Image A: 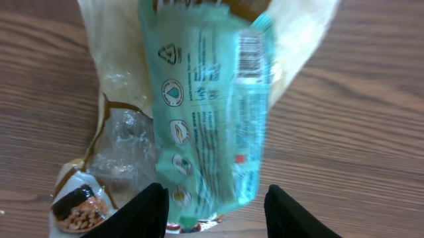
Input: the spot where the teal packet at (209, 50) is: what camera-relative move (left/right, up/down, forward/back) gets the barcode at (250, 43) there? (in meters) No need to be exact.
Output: 0.02 metres left, 0.01 metres down and 0.01 metres back
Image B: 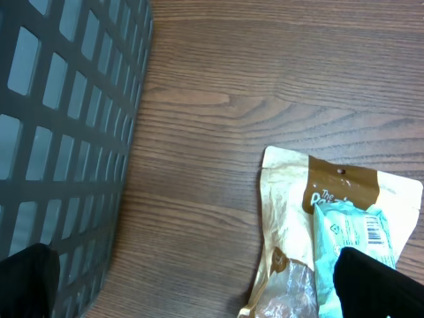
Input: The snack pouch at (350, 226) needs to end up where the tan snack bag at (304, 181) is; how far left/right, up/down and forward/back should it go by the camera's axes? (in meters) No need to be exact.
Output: 0.03 metres left, 0.04 metres up and 0.03 metres forward
